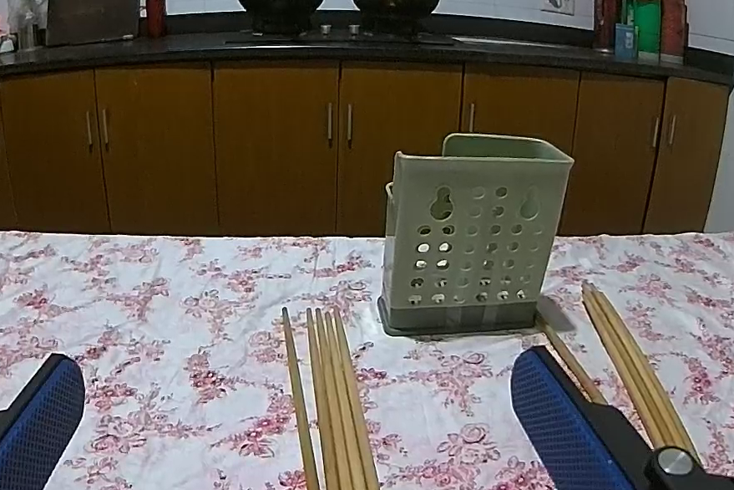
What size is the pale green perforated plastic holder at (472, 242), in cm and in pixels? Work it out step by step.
Real span: about 15.9 cm
Opposite edges: (468, 332), (482, 134)
Span in the image = sqrt((482 - 468)^2 + (332 - 134)^2) = 198 px
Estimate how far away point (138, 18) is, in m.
1.932
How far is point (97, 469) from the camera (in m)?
0.255
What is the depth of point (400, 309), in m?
0.387
